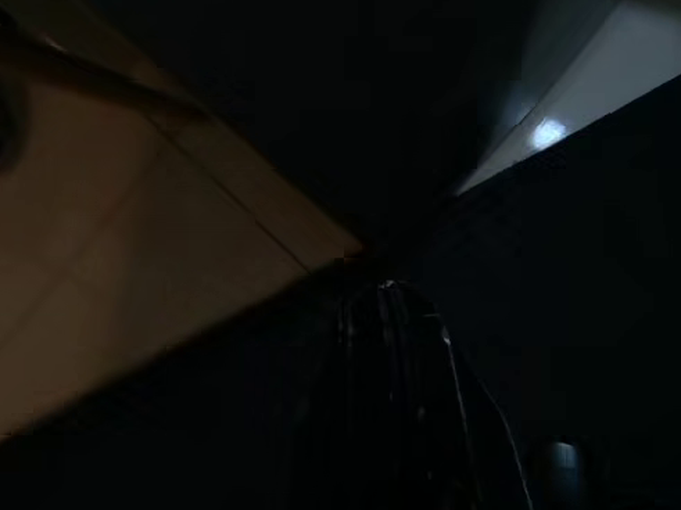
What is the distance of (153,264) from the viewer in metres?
0.826

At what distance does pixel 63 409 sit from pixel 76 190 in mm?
339

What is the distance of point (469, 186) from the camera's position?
27.42 inches

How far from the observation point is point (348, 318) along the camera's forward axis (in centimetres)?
9.4

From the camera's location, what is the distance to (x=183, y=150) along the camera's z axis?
842mm

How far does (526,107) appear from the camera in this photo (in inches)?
27.52

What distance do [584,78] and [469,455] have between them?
2.360 ft

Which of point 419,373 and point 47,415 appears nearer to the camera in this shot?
point 419,373

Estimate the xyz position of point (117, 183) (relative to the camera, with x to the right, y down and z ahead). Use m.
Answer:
(-0.350, -0.113, 0.869)

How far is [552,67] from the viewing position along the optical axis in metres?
0.657

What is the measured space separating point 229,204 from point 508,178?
0.388 metres

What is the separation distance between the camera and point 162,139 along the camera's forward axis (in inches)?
33.79

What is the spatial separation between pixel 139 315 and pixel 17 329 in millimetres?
220

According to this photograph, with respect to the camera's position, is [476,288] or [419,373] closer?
[419,373]

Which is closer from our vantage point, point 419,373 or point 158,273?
point 419,373

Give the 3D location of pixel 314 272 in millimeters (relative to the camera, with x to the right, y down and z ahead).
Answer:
(-34, 22, 731)

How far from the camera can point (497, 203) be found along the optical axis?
0.664 meters

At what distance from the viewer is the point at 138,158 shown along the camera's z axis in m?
0.865

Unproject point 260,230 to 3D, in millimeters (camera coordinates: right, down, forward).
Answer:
(-112, -35, 779)

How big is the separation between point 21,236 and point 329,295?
1.807 ft

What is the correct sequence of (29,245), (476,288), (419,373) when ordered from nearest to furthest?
1. (419,373)
2. (476,288)
3. (29,245)

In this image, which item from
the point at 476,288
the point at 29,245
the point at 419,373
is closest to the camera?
the point at 419,373

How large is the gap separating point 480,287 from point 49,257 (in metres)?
0.669
